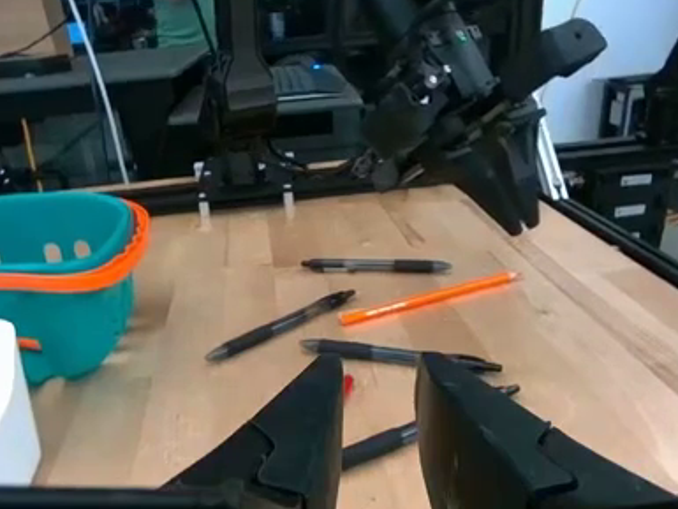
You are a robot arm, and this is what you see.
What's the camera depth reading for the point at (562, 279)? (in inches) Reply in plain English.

The point at (562, 279) is at a depth of 20.1in.

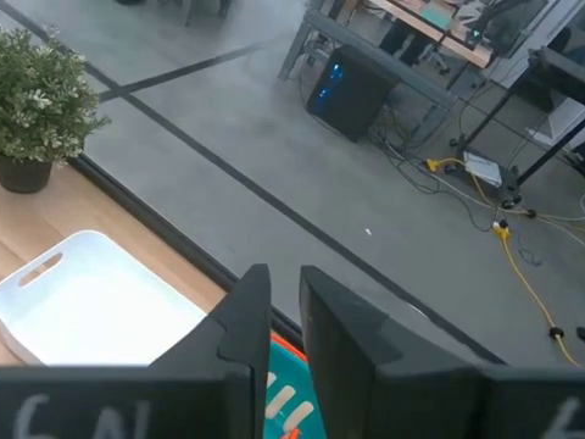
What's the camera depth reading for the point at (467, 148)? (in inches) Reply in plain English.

The point at (467, 148) is at a depth of 139.4in.

